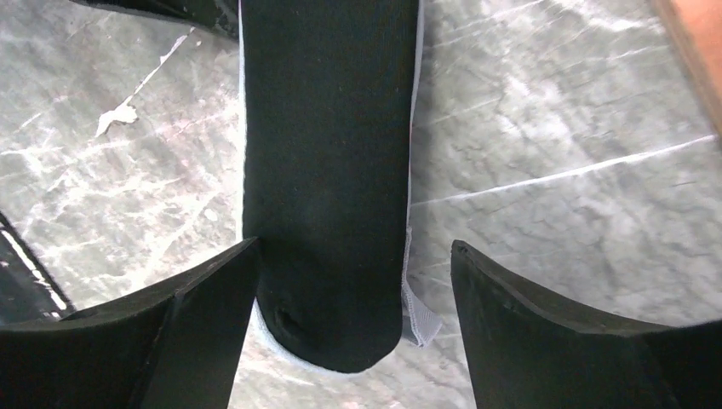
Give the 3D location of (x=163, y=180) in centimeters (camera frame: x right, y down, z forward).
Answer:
(-12.5, -1.4, 22.4)

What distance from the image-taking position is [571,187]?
177 millimetres

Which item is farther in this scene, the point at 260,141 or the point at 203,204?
the point at 203,204

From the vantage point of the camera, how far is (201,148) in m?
0.214

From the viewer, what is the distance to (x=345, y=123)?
14.1 cm

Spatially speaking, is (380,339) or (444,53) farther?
(444,53)

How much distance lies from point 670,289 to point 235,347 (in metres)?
0.197

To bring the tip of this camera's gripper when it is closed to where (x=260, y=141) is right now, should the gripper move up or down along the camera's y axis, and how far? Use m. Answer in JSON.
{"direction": "up", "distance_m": 0.043}

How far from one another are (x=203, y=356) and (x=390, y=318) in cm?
7.7

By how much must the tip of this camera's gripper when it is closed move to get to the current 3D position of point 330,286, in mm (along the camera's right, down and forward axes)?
(-9, 15, 1)

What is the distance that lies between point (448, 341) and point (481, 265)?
108 mm

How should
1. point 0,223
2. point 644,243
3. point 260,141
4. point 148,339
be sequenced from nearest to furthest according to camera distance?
point 148,339 < point 260,141 < point 644,243 < point 0,223

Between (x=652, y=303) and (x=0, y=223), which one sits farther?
(x=0, y=223)

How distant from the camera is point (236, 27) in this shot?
0.170 meters

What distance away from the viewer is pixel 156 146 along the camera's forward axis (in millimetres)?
220

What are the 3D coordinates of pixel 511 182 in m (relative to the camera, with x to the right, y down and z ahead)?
(0.071, -0.010, 0.182)

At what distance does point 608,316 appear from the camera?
0.075m

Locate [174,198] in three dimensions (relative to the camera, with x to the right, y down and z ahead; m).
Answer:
(-0.118, -0.003, 0.224)

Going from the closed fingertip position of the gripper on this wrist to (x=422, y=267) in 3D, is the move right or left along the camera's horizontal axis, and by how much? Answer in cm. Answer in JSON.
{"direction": "right", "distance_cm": 3.5}

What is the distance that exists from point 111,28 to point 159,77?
0.135ft

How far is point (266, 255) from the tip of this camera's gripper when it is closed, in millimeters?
38

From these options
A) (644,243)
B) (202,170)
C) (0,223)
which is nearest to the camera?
(644,243)

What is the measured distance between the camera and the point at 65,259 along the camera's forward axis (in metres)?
0.251

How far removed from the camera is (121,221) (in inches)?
9.28

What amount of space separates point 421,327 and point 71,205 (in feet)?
0.783

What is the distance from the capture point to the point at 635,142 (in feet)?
0.550
